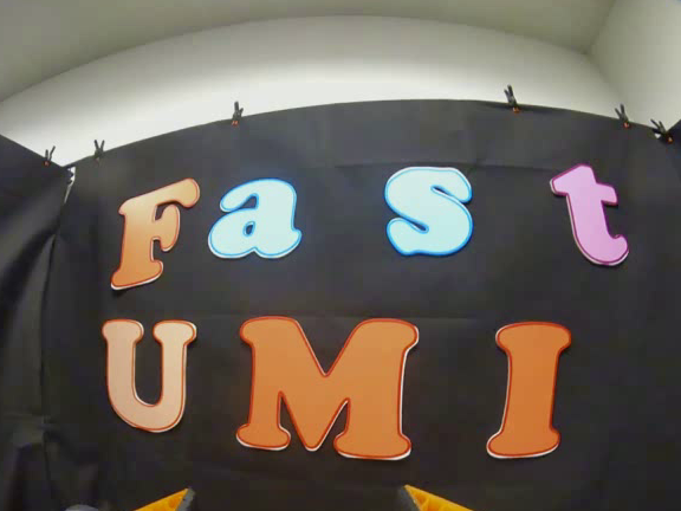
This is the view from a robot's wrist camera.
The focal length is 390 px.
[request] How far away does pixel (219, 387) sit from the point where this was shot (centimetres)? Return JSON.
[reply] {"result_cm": 76.4}
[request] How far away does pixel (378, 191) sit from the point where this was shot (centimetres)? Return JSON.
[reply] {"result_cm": 86.1}
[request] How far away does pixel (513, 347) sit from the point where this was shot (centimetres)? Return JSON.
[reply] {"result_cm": 68.6}
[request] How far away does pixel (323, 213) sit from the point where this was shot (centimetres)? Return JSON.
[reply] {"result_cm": 86.7}
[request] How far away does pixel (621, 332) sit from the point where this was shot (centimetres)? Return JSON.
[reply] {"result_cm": 65.2}
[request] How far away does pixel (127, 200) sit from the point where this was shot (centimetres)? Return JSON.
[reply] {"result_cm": 103.5}
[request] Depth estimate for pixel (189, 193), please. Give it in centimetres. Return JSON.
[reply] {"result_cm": 98.3}
